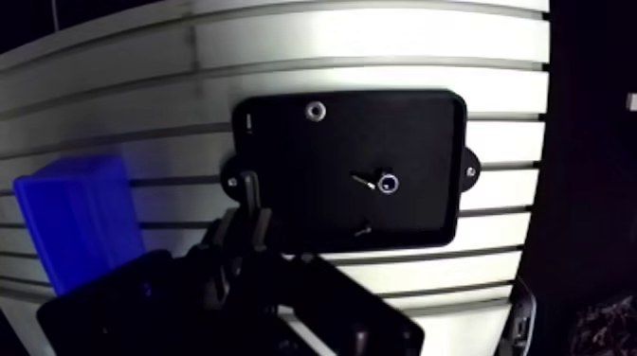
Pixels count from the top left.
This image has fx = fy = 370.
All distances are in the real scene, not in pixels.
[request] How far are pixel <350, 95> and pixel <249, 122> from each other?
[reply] 0.089 meters
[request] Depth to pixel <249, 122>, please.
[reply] 0.307 meters
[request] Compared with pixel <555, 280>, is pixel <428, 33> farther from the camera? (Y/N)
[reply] N
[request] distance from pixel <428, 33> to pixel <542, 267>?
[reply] 1.674 meters
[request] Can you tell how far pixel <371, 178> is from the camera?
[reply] 0.330 meters
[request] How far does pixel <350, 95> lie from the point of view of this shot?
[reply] 0.300 meters
